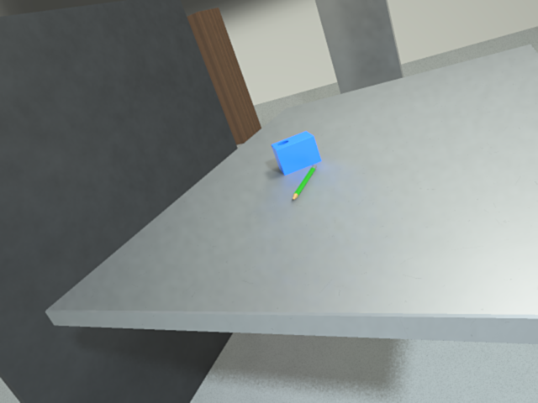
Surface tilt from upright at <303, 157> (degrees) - 0°
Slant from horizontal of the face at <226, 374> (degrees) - 0°
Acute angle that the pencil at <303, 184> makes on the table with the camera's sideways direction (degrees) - 68°
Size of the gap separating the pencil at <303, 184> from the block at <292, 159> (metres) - 0.026 meters
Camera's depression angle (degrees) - 21°
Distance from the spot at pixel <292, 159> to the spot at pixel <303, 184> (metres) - 0.100 meters
